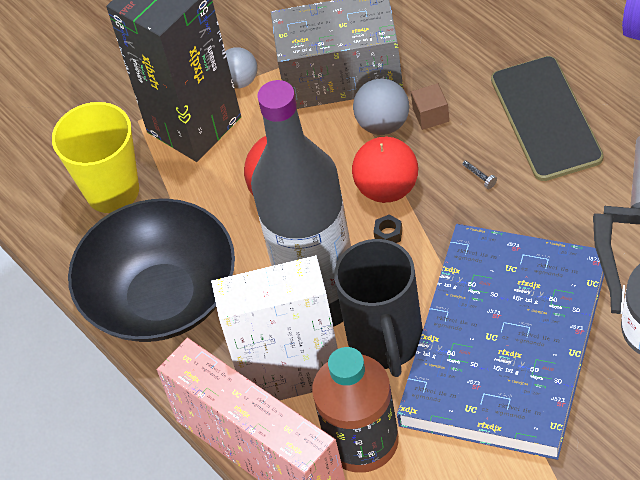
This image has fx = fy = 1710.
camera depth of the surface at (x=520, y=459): 1.51 m
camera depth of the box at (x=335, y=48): 1.71 m
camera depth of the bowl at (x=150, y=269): 1.67 m
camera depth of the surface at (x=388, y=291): 1.60 m
